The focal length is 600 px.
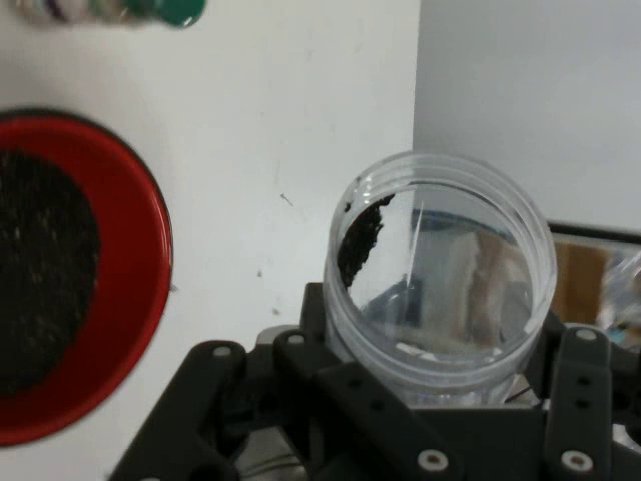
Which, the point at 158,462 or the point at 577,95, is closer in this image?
the point at 158,462

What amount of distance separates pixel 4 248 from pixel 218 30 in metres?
0.22

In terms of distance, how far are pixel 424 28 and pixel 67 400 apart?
84.3 centimetres

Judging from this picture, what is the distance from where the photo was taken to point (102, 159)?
30.9 centimetres

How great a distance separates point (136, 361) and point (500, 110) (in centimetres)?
81.5

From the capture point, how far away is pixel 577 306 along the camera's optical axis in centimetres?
113.9

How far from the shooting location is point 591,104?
92.6 centimetres

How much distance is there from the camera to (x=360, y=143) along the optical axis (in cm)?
62.8

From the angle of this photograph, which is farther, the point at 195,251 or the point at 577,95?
the point at 577,95

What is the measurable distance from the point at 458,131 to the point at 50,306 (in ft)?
2.75

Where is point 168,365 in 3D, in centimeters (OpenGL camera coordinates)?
(-11.0, -9.1, -43.9)

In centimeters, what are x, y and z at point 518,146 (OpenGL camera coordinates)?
(32.5, 15.3, -100.5)

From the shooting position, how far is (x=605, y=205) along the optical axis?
986 millimetres

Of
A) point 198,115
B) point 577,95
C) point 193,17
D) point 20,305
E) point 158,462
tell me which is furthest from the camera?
point 577,95

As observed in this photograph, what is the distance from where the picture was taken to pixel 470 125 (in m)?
1.03

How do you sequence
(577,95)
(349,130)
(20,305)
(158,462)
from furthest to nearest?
1. (577,95)
2. (349,130)
3. (20,305)
4. (158,462)

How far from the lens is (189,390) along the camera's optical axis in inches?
4.90

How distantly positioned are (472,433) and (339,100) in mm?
499

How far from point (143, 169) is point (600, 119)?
813 mm

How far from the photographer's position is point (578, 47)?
0.90 meters

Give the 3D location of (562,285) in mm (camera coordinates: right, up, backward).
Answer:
(450, -85, -1140)

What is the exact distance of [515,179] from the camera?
3.388 feet
